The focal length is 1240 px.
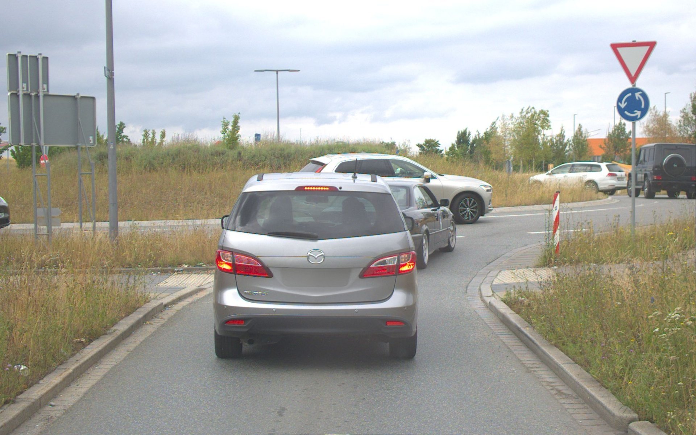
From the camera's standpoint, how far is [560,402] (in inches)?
349

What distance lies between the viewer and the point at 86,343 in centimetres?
1082

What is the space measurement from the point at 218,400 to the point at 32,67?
1347cm

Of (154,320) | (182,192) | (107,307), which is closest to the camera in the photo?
(107,307)

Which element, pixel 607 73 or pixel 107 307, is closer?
pixel 107 307

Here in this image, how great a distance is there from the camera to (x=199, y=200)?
33.8 m

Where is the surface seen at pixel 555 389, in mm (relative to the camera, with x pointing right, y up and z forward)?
(1589, -1328, 9408)

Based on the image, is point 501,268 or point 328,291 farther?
point 501,268

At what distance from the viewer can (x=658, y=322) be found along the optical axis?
10.3 meters

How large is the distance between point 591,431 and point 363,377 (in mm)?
2472

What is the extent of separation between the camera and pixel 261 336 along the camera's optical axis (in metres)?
9.89

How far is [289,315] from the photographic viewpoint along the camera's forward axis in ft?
32.1

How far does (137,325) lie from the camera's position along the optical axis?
1218 centimetres

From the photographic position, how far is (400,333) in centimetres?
990

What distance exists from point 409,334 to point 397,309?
23cm

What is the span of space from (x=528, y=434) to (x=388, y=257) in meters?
2.49

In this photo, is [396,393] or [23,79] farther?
[23,79]

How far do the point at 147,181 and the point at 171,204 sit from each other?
1.91 m

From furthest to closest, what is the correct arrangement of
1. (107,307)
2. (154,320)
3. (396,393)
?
1. (154,320)
2. (107,307)
3. (396,393)

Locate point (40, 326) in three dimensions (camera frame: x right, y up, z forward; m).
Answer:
(-2.21, -0.81, 8.98)

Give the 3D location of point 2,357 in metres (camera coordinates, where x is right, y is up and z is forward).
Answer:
(-2.32, -0.97, 8.41)

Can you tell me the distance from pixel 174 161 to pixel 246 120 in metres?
3.55

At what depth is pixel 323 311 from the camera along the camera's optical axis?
9895mm
